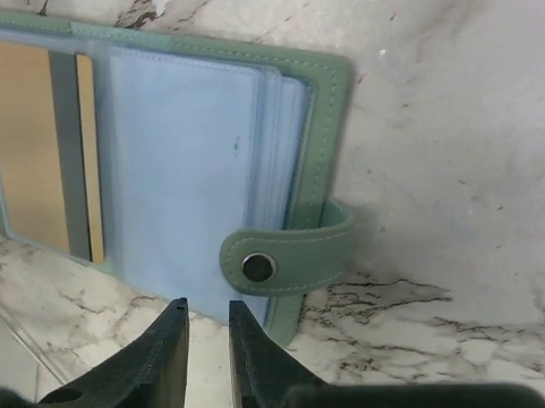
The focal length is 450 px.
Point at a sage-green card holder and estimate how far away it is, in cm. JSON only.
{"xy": [162, 159], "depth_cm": 15.5}
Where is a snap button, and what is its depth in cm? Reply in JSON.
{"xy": [258, 265], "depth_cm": 12.8}
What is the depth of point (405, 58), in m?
0.117
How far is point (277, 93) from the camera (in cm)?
12.8
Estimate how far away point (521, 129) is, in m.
0.111
